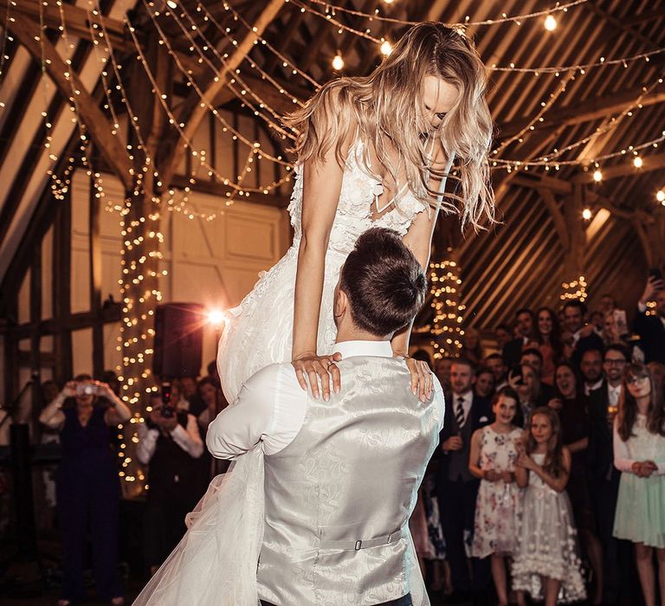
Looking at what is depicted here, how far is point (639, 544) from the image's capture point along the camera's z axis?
4.58 metres

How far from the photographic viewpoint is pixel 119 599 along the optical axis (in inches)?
213

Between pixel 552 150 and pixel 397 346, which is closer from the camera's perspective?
pixel 397 346

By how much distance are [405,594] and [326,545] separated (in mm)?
222

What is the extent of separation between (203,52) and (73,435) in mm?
4618

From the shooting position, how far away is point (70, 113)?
9953mm

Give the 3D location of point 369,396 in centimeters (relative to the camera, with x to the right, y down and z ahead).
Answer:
(7, 17, 160)

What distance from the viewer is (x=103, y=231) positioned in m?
11.2

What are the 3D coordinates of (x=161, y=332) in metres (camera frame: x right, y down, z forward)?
(-1.37, 0.24, 7.04)

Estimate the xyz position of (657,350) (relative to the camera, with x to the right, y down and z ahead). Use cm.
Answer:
(210, 30, 568)

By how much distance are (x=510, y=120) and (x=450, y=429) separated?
680 cm

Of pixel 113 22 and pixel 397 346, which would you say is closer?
pixel 397 346

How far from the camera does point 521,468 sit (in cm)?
489

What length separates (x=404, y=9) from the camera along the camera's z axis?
998 cm

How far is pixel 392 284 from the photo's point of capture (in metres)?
1.63

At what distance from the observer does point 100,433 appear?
18.1 ft

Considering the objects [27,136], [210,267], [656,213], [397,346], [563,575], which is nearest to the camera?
[397,346]

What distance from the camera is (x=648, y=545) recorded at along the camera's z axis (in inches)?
178

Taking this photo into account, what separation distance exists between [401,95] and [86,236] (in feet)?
33.1

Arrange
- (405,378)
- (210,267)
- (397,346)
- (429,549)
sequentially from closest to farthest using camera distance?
(405,378)
(397,346)
(429,549)
(210,267)

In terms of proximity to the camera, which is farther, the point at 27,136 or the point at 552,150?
the point at 552,150

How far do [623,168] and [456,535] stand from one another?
9.73 m

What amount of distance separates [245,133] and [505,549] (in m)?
8.37
